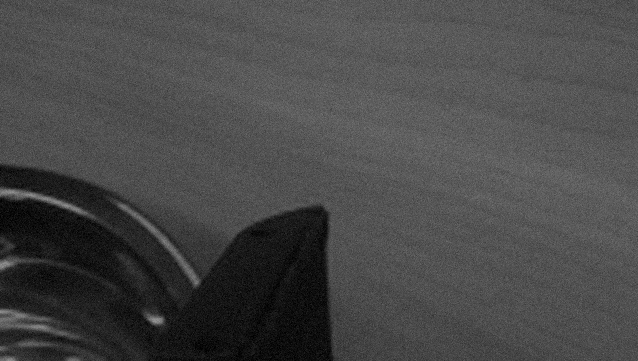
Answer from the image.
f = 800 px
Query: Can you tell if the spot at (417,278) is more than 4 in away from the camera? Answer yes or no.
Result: Yes.
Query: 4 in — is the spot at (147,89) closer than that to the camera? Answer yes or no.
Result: No.
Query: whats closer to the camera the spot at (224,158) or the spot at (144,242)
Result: The spot at (144,242), I think.
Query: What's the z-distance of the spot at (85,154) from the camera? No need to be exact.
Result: Its depth is about 10 in.
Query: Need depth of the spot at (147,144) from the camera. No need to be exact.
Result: It's roughly 9 in from the lens.
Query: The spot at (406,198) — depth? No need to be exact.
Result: Close to 8 in.
